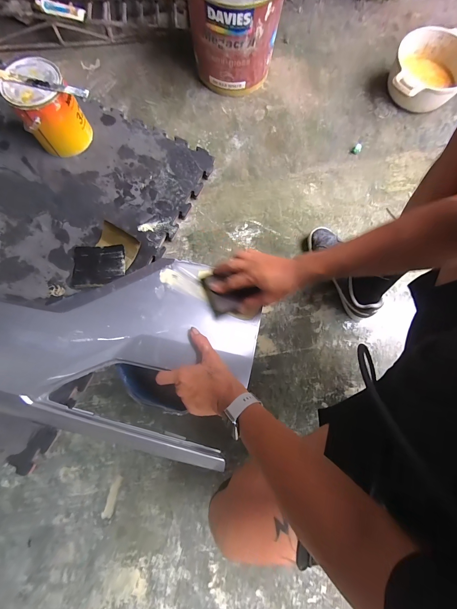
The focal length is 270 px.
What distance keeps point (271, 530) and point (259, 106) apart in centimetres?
115.7

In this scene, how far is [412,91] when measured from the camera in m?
0.815

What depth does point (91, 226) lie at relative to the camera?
779 millimetres

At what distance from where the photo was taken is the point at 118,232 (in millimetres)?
735

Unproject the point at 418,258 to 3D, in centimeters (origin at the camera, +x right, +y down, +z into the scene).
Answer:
(26.2, -6.3, 36.9)

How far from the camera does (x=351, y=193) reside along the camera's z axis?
2.843 ft

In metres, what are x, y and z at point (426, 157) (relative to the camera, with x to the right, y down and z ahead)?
(0.665, -0.496, 0.899)

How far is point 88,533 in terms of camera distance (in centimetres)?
62.7

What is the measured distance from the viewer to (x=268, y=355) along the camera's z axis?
0.732 meters

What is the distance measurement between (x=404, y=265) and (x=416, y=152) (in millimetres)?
786

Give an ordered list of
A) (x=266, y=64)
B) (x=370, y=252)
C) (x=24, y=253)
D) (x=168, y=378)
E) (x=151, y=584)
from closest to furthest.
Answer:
(x=370, y=252) < (x=168, y=378) < (x=151, y=584) < (x=24, y=253) < (x=266, y=64)

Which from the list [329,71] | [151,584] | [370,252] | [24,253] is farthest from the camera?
[329,71]

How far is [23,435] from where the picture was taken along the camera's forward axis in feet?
2.155

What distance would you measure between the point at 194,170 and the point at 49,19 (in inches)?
29.05

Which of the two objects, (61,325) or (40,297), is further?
(40,297)

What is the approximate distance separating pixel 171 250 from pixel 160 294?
326mm

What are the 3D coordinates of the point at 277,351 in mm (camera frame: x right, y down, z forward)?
(133, 127, 735)

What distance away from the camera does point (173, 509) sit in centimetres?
64.0

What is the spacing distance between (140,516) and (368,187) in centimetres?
113.1

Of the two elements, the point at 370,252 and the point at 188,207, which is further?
the point at 188,207

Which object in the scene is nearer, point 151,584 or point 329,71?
point 151,584

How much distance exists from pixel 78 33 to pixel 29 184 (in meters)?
0.605

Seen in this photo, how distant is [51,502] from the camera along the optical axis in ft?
2.119
